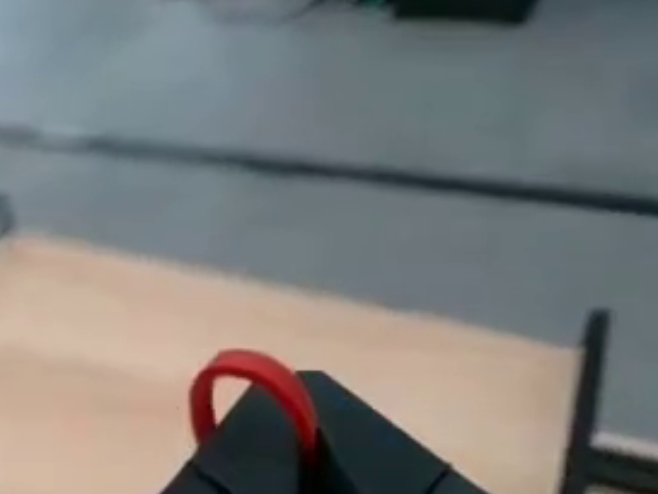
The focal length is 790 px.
As far as I can tell, the point at (656, 115) is 2.37 metres from the camera.
As far as I can tell, the point at (141, 362) is 0.46 metres from the camera.
As far as I can tell, the point at (93, 98) is 2.67 metres from the camera.
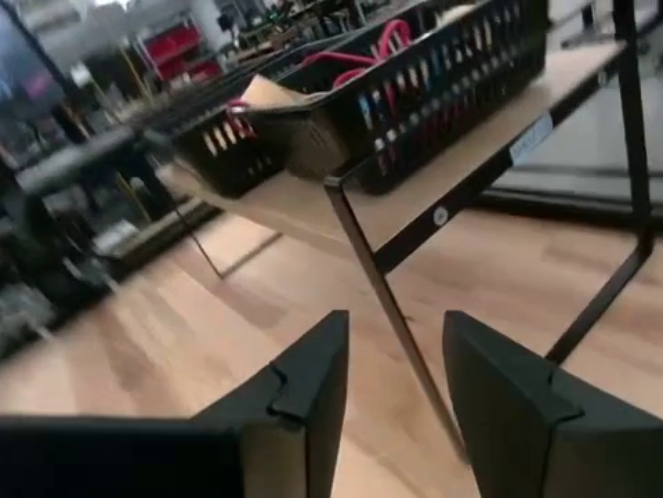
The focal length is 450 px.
As far as I can tell, the point at (532, 295) is 0.32 metres from the camera.
As far as I can tell, the point at (399, 374) is 0.32 metres from the camera.
As far as I can tell, the point at (26, 197) is 0.48 metres from the camera.
